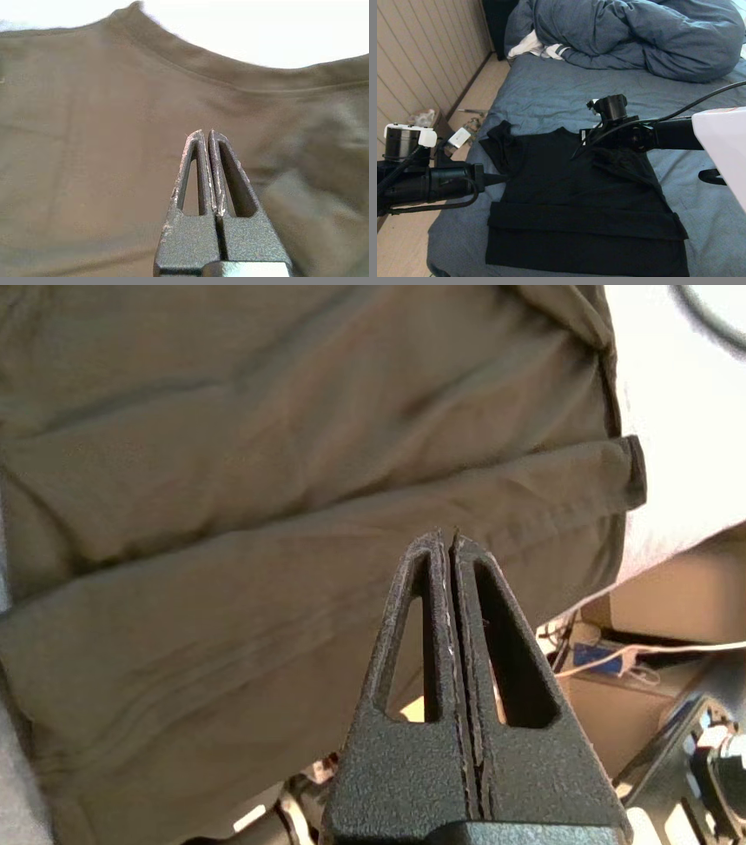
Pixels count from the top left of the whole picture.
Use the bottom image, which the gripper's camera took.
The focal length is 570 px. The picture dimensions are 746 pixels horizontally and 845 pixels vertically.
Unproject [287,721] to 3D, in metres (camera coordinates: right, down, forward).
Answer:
(-0.044, 0.080, 0.292)

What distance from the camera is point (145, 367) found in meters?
0.227

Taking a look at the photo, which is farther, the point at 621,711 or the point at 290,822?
the point at 621,711

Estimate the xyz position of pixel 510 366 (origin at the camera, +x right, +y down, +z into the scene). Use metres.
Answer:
(0.096, -0.137, 0.388)

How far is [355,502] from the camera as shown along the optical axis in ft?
0.992

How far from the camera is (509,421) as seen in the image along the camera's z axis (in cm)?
39.4

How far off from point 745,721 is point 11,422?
1458mm

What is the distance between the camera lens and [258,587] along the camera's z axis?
0.260m

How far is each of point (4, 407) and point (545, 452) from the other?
34.1 centimetres

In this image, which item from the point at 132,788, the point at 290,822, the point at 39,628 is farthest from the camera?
the point at 290,822

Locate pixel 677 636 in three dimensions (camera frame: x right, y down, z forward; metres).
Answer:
(0.720, 0.170, 1.304)

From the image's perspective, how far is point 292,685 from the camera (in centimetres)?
28.8

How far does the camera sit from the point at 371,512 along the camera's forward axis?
0.306 meters

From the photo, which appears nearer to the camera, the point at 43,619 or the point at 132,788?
the point at 43,619

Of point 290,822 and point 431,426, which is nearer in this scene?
point 431,426

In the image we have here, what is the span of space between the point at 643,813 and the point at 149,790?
419mm

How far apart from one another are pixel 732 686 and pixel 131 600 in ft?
4.797

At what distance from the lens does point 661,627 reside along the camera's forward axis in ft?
4.373

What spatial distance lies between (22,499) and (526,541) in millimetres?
318

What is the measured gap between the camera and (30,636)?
0.612ft

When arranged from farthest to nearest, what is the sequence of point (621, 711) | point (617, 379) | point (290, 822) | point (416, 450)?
1. point (621, 711)
2. point (290, 822)
3. point (617, 379)
4. point (416, 450)

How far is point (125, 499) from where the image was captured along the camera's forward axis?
0.221m

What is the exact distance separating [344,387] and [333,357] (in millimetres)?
16
